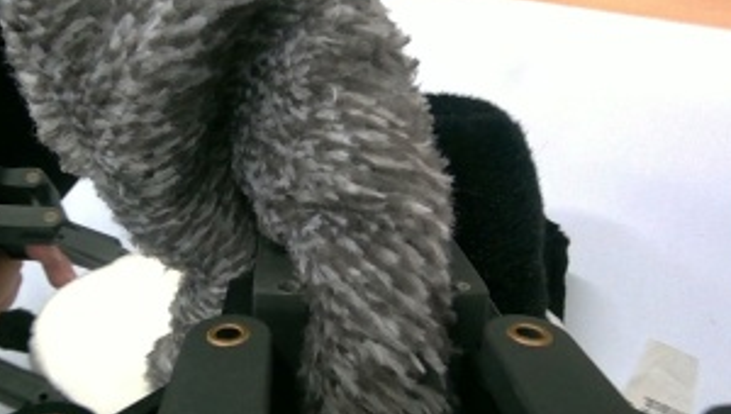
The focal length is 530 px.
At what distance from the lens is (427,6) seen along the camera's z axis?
402 mm

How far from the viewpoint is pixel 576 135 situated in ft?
0.98

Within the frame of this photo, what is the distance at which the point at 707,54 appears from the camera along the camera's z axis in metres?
0.29

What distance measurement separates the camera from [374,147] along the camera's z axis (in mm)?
78

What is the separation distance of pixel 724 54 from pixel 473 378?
286mm

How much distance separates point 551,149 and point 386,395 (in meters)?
0.25

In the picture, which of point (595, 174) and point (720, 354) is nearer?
point (720, 354)

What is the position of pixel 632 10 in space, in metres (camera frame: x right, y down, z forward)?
(0.163, -0.121, 0.349)

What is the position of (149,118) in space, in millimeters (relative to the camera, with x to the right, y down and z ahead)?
(-33, -14, 77)

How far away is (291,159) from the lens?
82 mm

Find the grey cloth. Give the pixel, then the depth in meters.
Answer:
[276,135], 0.083 meters

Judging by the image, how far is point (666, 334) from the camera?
23.5 cm

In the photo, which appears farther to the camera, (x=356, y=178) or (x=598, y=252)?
(x=598, y=252)

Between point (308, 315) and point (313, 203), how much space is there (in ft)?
0.06

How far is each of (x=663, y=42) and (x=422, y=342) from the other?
0.971 feet

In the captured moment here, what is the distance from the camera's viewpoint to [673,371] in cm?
22.8

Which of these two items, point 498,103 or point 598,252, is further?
point 498,103

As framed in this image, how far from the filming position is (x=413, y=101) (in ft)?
0.27
